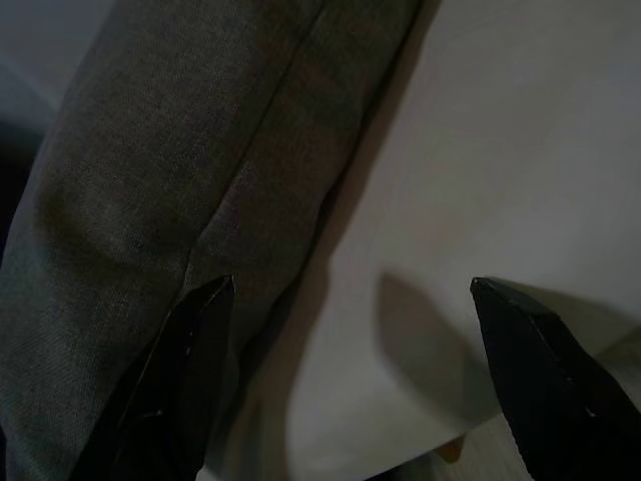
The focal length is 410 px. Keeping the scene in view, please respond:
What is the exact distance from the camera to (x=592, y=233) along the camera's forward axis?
0.333ft

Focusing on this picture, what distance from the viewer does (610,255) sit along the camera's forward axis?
9.8cm

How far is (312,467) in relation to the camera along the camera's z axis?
0.167 meters

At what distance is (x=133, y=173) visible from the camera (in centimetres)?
13.5

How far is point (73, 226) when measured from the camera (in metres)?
0.128

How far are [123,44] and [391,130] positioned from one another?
4.26 inches

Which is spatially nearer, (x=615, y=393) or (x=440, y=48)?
(x=615, y=393)

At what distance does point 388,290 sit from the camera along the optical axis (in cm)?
15.1

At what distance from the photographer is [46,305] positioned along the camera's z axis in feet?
0.408

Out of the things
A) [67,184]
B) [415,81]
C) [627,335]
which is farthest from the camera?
[415,81]

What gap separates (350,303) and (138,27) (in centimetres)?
12.9

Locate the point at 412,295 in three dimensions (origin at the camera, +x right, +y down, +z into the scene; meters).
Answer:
(0.032, 0.020, 0.141)

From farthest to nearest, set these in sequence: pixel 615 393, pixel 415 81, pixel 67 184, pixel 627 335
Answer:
pixel 415 81 > pixel 67 184 > pixel 627 335 > pixel 615 393

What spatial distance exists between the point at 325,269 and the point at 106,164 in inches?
3.67

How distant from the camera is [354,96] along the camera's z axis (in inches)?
7.18

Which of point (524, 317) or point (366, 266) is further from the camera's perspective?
point (366, 266)

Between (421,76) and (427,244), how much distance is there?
81 mm

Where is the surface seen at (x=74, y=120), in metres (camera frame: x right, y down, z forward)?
(-0.083, -0.039, 0.137)

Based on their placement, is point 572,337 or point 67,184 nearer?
point 572,337

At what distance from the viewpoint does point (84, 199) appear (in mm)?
129

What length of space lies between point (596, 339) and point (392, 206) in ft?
0.281

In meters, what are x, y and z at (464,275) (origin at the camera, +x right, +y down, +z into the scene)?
(0.045, 0.012, 0.125)

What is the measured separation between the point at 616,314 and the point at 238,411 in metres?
0.158
